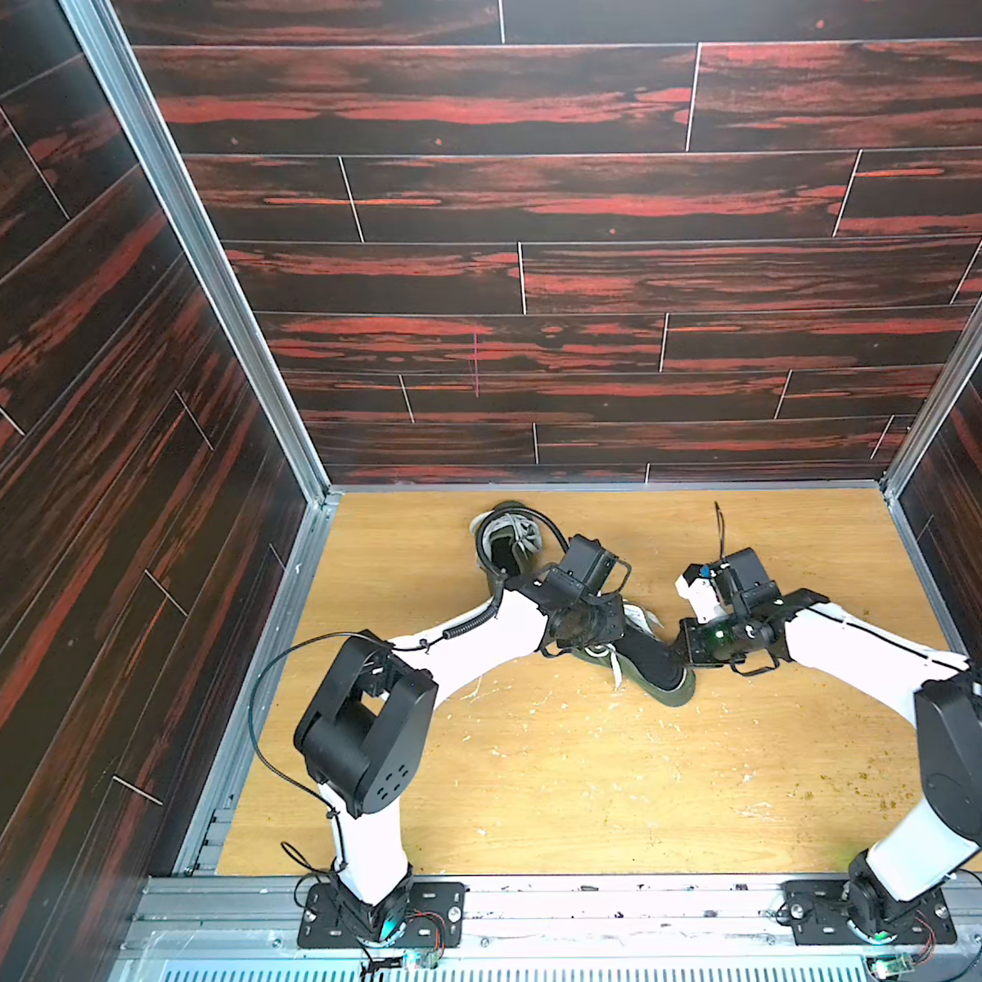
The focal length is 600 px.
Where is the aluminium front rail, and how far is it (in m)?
(736, 914), 0.765 m
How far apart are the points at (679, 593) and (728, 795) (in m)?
0.29
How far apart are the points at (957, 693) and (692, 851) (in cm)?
46.7
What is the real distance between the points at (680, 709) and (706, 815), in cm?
15.2
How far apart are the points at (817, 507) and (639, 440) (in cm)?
38.5
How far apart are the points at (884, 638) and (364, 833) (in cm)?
51.6
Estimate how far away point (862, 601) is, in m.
1.05
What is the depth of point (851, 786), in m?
0.85
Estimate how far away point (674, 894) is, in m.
0.78
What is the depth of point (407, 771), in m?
0.51
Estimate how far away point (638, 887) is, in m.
0.78
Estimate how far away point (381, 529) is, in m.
1.16
